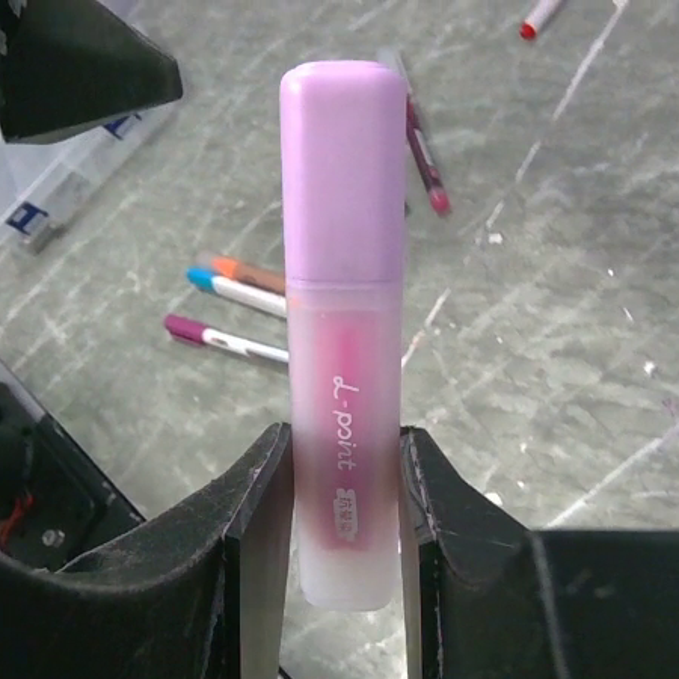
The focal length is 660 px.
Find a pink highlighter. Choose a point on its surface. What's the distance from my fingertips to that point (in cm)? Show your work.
Where the fingertips would meet: at (351, 441), depth ≈ 14.9 cm
Pink highlighter: at (340, 94), depth ≈ 11.6 cm
Forward = object depth − fingertip depth = 11.6 − 14.9 = -3.3 cm
Right of the fingertips ≈ -0.1 cm
Down from the fingertips ≈ -6.6 cm
Straight-line distance = √(forward² + right² + down²) = √((-3.3)² + (-0.1)² + (-6.6)²) = 7.4 cm
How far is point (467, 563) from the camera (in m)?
0.071
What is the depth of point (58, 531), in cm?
44.2
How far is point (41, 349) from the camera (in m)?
0.537
